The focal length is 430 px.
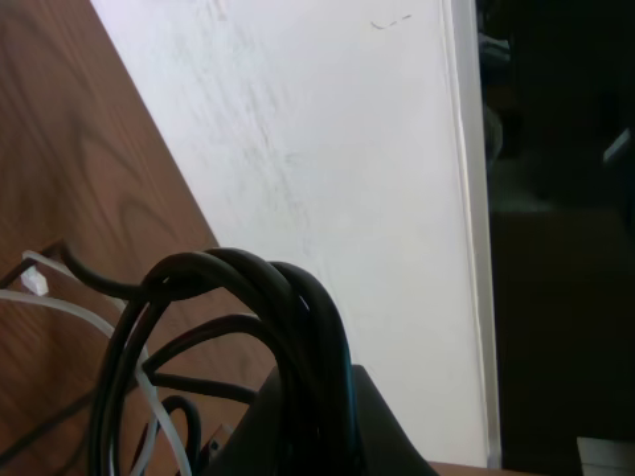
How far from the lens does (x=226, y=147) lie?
1.739ft

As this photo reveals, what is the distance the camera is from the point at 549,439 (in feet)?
2.986

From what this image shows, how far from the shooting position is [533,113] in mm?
899

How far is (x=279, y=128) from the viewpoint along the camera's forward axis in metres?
0.494

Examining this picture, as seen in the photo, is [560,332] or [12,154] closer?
[12,154]

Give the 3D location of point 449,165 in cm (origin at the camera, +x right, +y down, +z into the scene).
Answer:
(14.4, -7.9, 46.8)

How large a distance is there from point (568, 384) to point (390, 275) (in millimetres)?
682

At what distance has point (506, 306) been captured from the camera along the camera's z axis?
3.609ft

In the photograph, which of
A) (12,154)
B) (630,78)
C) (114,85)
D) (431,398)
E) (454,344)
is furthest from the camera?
(630,78)

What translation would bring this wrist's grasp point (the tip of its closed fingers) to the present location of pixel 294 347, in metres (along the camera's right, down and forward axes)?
(-0.004, -0.013, -0.013)

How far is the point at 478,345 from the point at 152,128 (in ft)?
1.813

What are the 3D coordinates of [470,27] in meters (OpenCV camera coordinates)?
(0.144, -0.199, 0.402)

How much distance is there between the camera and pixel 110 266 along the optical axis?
0.462m

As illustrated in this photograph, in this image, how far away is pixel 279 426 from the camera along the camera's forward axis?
6.8 cm

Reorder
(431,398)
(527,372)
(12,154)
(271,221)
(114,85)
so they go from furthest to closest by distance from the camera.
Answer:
(527,372) → (431,398) → (271,221) → (114,85) → (12,154)

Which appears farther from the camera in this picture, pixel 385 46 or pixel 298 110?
pixel 298 110

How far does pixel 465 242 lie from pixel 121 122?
1.406 feet

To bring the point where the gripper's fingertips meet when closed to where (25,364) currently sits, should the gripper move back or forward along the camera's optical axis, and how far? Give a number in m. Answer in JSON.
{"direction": "forward", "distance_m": 0.278}

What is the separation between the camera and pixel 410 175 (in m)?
0.488

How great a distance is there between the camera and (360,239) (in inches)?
22.47

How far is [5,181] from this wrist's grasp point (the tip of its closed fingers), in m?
0.386

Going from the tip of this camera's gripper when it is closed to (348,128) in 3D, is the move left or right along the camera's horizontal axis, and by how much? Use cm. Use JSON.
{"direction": "right", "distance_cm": 3.4}

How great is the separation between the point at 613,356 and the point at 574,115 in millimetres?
581

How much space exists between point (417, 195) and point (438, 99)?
11.7 cm

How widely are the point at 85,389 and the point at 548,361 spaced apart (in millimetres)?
1008

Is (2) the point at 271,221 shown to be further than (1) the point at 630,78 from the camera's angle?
No

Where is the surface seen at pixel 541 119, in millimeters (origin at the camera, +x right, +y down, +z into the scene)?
(476, -251, 903)
